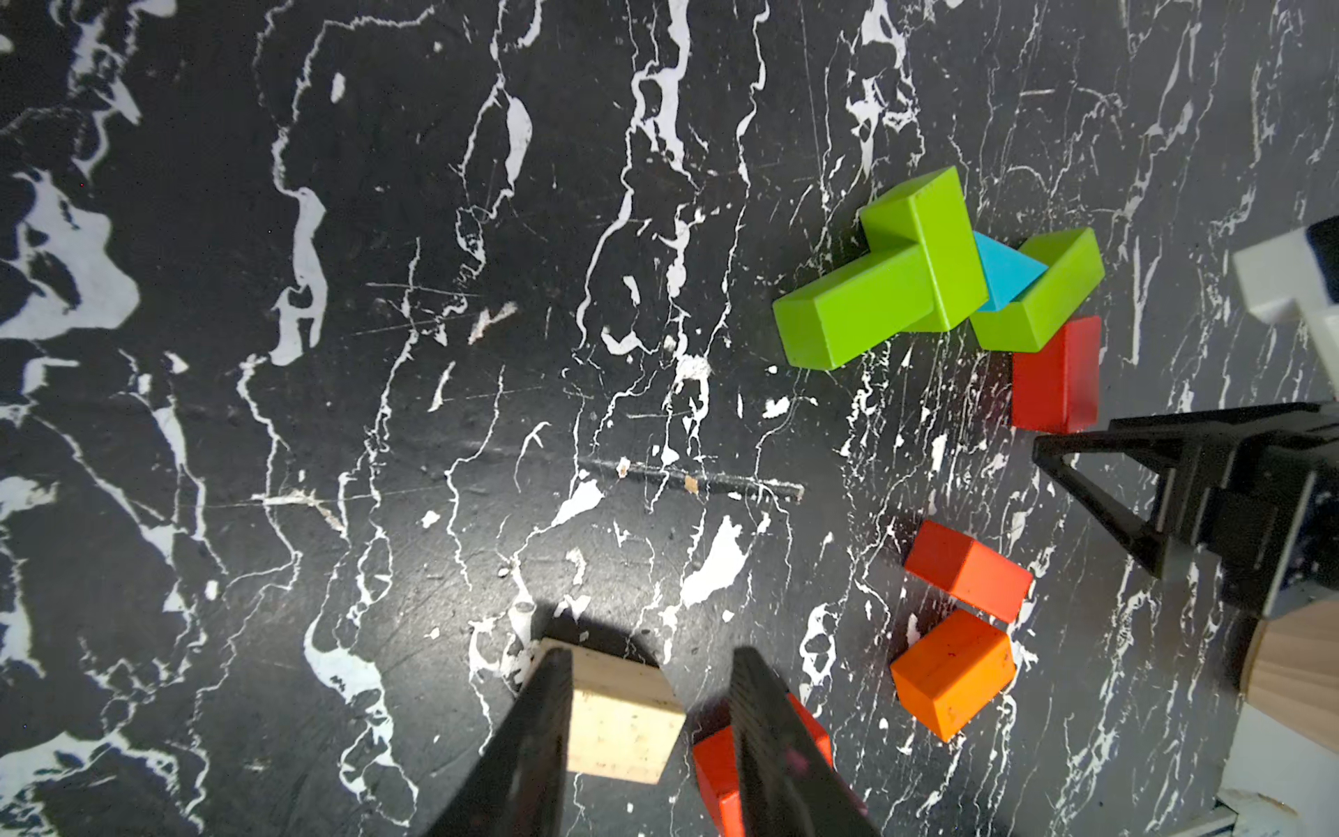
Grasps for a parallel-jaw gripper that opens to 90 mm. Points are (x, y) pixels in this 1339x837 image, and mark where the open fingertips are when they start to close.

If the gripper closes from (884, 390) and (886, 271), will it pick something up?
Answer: No

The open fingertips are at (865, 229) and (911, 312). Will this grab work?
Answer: No

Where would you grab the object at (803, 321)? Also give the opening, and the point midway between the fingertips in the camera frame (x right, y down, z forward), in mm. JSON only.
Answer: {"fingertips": [[858, 195], [950, 341]], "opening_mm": 89, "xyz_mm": [121, -62, 225]}

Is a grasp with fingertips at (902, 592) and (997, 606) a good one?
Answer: No

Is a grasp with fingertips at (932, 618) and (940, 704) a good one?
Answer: Yes

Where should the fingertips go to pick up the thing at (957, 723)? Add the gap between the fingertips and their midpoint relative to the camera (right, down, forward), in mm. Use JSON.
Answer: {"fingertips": [[898, 733], [988, 606]], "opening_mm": 89, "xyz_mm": [170, 142, 276]}

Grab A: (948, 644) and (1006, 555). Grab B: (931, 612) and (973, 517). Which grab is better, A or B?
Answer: B

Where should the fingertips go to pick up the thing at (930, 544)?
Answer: [[934, 608], [971, 522]]

